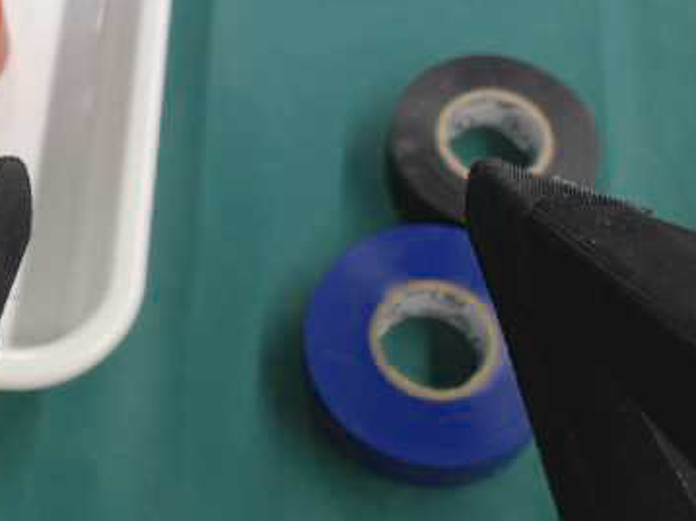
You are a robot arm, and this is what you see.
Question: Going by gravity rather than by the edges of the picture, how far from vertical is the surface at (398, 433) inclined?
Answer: 89°

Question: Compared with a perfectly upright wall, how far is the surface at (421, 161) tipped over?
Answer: 89°

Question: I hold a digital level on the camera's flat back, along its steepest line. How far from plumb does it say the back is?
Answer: 62°

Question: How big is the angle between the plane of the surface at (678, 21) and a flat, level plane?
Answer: 0°

